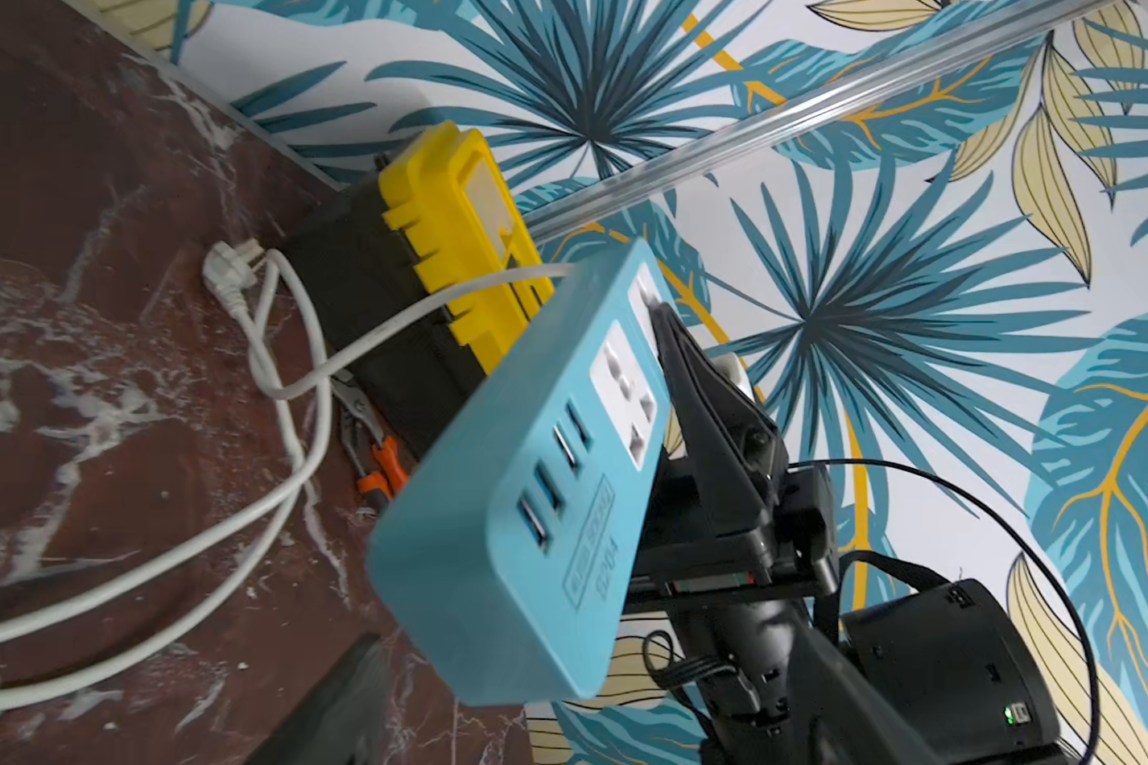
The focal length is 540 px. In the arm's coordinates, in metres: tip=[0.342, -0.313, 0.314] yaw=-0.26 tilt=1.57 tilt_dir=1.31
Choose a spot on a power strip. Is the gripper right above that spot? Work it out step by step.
Power strip: pixel (509, 532)
Spot straight below the gripper: left of the image
Offset right in the image ≈ -0.013 m (measured in the arm's xy plane; from this camera angle, the point appears right of the landing spot)
Offset up in the image ≈ 0.018 m
Image right, in the arm's axes = (cos(yaw), sin(yaw)) = (cos(-0.26), sin(-0.26)) = (0.966, -0.257)
Image up, in the arm's axes = (-sin(yaw), cos(yaw)) = (0.257, 0.966)
Move = offset right × image right + offset up × image up = -0.013 × (0.966, -0.257) + 0.018 × (0.257, 0.966) = (-0.008, 0.021) m
Target = tip + move = (0.342, -0.313) + (-0.008, 0.021) = (0.334, -0.292) m
Length of the move = √((-0.008)² + 0.021²) = 0.022 m
Lined up (within 0.02 m)? 0.022 ≥ 0.02, so no
